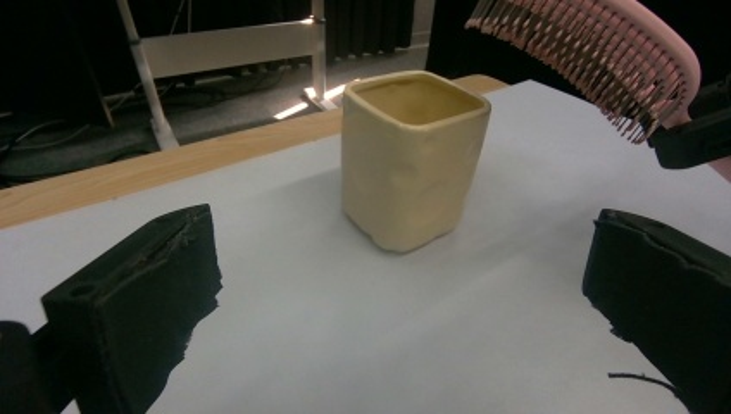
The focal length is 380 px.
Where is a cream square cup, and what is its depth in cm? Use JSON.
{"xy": [414, 176], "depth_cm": 23.9}
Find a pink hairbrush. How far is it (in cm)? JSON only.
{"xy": [602, 40], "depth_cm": 18.6}
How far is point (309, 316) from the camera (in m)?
0.246
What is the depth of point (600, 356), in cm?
23.4
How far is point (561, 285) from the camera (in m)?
0.278
